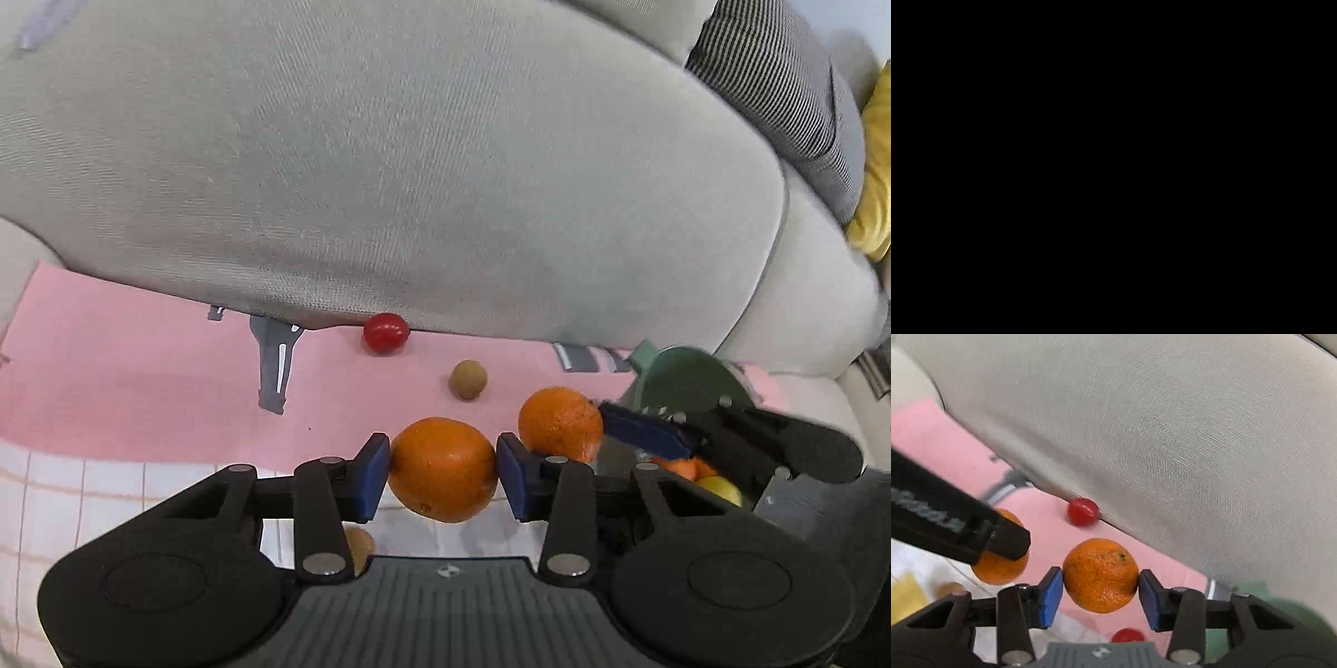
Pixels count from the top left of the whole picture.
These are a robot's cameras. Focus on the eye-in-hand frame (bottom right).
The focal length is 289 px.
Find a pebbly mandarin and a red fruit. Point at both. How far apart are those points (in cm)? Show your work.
Pebbly mandarin: at (1100, 575), depth ≈ 13.1 cm
Red fruit: at (1127, 635), depth ≈ 21.2 cm
Difference in the image plane ≈ 7.2 cm
Depth difference = 21.2 - 13.1 = 8.1 cm
Straight-line distance = sqrt(difference in the image plane^2 + depth difference^2) = sqrt(7.2^2 + 8.1^2) = 10.8 cm
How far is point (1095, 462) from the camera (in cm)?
30.8
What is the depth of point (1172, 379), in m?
0.258
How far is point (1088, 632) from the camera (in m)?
0.222
